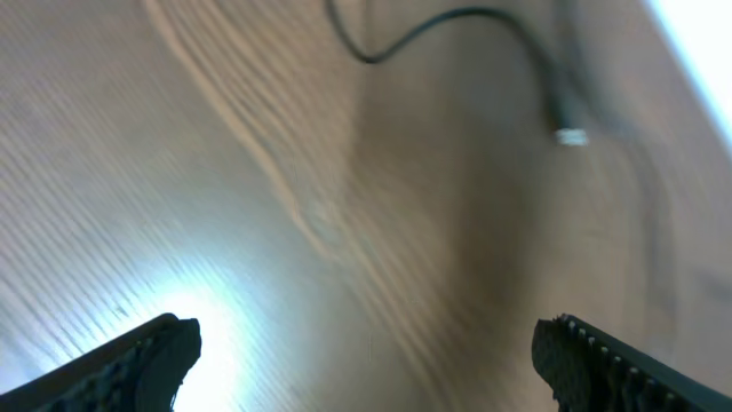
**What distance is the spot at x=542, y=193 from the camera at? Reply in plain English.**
Looks like 29.4 cm.

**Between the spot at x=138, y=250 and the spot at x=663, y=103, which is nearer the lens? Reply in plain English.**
The spot at x=138, y=250, by the look of it.

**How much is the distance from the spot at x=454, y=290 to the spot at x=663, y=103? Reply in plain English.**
Estimated: 24.2 cm.

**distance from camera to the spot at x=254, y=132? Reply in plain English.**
I'd say 25.7 cm.

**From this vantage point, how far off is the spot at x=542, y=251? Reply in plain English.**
The camera is 29.4 cm from the spot at x=542, y=251.

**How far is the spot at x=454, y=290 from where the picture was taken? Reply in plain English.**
28.2 cm, roughly.

